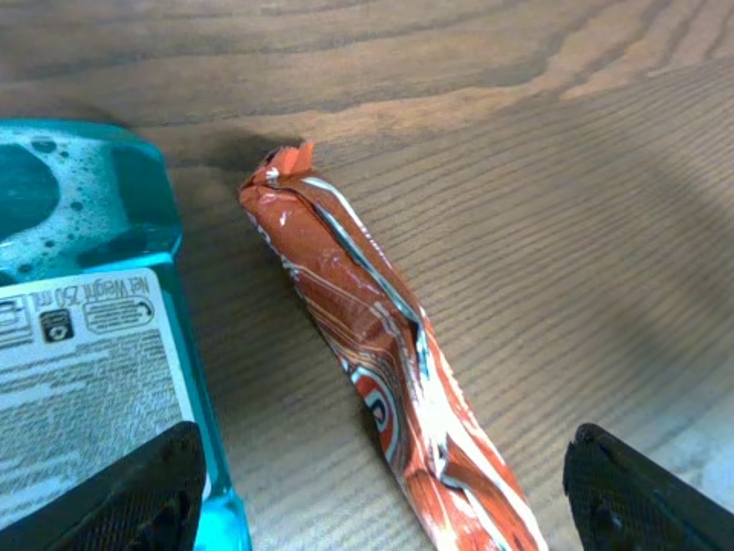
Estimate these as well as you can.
1. Is this statement false or true: the red-orange packet at pixel (456, 476) is not to the left of the translucent teal plastic bottle at pixel (31, 199)?
True
2. Shifting the gripper to the camera's right: is that moving closer to the translucent teal plastic bottle at pixel (31, 199)?
No
